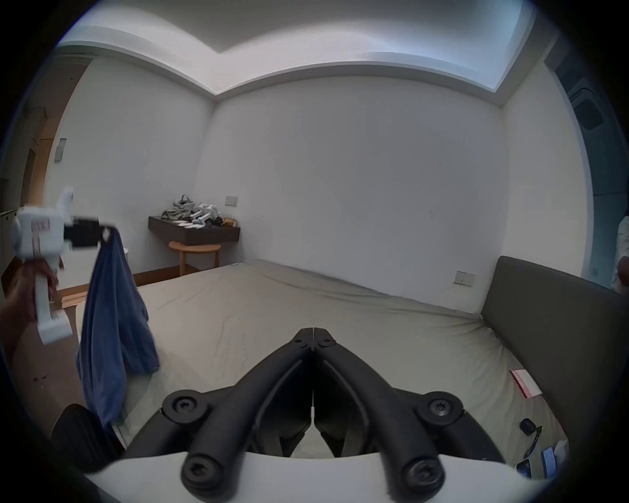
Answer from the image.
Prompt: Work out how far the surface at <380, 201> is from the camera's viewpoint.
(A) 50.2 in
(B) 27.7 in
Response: A

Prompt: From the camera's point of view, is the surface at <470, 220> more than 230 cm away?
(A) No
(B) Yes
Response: A

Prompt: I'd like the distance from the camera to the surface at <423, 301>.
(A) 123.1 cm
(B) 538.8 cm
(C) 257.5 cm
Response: A

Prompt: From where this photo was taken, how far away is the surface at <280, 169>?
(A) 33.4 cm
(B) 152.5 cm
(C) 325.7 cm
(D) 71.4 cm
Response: B

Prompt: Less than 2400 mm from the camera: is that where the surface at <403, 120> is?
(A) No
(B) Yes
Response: B

